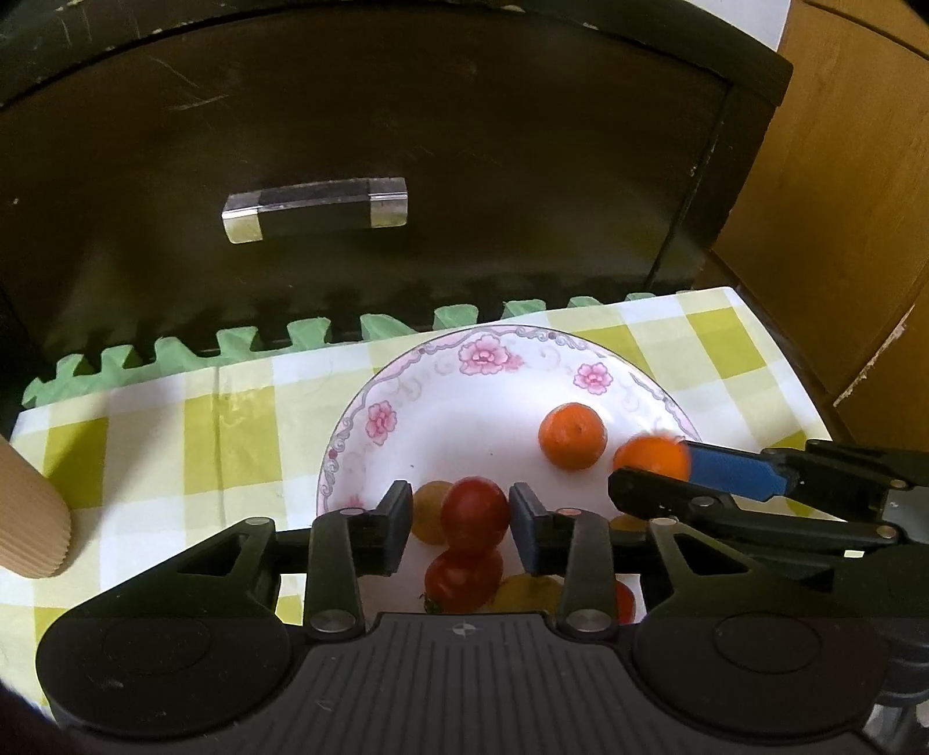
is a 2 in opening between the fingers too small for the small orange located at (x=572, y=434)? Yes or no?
no
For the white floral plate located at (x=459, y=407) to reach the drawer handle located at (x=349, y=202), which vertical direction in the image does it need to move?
up
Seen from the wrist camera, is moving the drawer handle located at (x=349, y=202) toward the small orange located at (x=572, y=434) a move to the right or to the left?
right
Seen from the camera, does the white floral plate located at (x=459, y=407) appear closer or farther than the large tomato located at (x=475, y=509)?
farther
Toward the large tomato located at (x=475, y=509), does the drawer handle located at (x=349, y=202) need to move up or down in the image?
down
